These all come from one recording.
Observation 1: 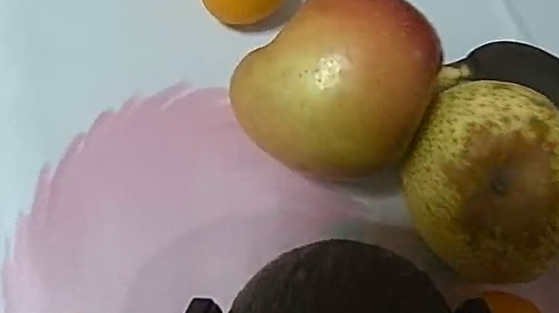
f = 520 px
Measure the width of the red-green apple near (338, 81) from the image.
~6.3 centimetres
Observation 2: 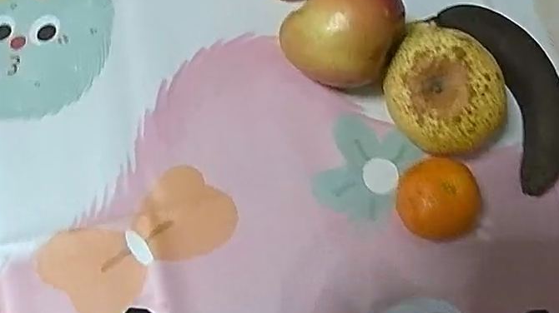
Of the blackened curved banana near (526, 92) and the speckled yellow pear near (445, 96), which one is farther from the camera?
The blackened curved banana
